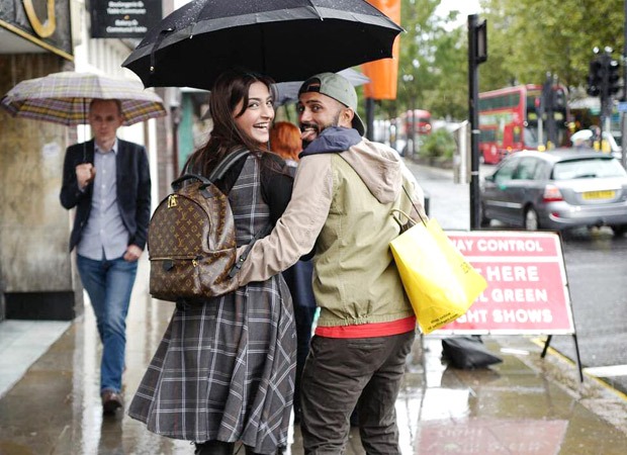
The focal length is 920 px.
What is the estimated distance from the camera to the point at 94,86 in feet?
18.2

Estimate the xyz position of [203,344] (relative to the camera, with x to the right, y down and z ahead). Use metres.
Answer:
(-0.38, 0.40, 3.18)

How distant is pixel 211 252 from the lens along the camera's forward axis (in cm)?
305

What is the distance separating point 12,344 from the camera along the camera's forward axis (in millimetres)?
7449

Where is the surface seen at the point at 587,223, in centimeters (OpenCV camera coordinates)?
(462, -6, 1548)

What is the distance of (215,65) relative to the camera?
3.99 m

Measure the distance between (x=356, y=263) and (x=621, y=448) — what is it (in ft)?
8.23

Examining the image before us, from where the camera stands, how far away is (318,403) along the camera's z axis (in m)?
3.29

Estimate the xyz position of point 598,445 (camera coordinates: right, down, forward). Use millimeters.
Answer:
(1547, 1184, 4984)

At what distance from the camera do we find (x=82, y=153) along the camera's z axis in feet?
18.5

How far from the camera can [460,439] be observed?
16.8ft

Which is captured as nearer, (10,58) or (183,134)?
(10,58)

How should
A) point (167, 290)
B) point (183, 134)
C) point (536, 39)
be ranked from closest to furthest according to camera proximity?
point (167, 290) < point (183, 134) < point (536, 39)

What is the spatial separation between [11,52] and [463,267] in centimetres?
584

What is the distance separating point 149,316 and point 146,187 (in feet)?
11.0

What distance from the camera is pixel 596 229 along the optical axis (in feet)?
57.1

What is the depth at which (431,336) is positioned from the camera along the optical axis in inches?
267

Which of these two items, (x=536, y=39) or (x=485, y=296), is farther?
(x=536, y=39)

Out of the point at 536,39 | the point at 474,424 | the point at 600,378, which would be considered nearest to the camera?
the point at 474,424

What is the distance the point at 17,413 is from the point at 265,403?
9.56ft

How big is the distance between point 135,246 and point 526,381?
287 centimetres

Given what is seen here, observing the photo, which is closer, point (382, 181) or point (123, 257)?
point (382, 181)

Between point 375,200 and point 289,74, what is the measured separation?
1.26 m
